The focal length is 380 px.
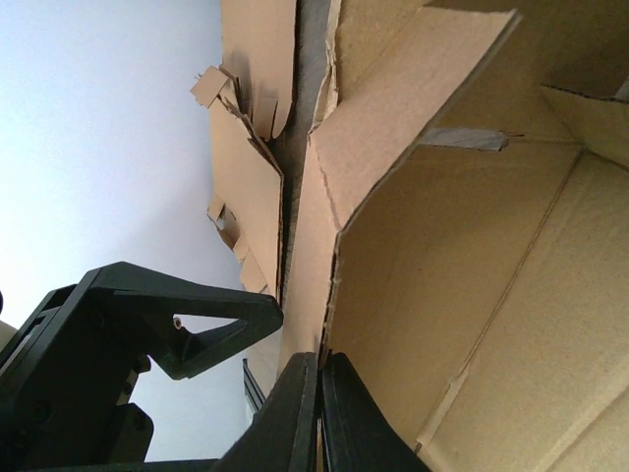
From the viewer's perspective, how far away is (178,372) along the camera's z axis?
0.183 metres

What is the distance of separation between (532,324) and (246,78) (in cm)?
47.0

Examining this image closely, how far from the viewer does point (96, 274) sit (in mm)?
163

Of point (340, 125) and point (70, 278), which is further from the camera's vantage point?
point (70, 278)

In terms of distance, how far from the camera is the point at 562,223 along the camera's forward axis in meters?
0.136

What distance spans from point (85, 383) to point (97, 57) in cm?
65.4

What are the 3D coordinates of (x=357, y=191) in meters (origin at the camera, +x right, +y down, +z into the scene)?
(0.008, -0.008, 0.068)

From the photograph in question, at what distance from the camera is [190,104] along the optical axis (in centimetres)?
68.7

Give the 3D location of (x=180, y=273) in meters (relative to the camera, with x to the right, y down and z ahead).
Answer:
(-0.243, 0.070, 0.703)

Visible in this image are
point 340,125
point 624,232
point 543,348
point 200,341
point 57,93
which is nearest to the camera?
point 340,125

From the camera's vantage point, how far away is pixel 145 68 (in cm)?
65.6

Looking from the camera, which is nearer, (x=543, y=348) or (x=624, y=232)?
(x=624, y=232)

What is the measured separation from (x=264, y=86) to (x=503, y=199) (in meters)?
0.373

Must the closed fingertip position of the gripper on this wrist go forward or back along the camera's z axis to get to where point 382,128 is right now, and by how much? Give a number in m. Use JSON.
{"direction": "back", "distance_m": 0.024}

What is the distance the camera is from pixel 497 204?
0.128m

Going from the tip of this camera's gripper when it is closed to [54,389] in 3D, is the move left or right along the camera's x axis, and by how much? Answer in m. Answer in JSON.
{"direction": "left", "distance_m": 0.092}

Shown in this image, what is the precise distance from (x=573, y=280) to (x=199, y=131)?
669 millimetres

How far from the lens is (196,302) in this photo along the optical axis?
15.3 cm

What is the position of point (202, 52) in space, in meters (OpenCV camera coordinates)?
(-0.198, -0.331, 0.689)

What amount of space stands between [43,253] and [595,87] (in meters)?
0.732

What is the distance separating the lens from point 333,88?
8.7cm

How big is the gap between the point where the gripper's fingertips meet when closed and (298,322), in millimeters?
17

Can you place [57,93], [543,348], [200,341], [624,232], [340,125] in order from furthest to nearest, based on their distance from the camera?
[57,93]
[200,341]
[543,348]
[624,232]
[340,125]

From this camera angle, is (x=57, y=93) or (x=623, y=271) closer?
(x=623, y=271)

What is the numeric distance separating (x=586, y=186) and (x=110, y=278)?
183 millimetres

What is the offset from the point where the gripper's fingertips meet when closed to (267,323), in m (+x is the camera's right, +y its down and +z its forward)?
(-0.020, 0.002, 0.064)

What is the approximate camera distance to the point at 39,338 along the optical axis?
13.8 cm
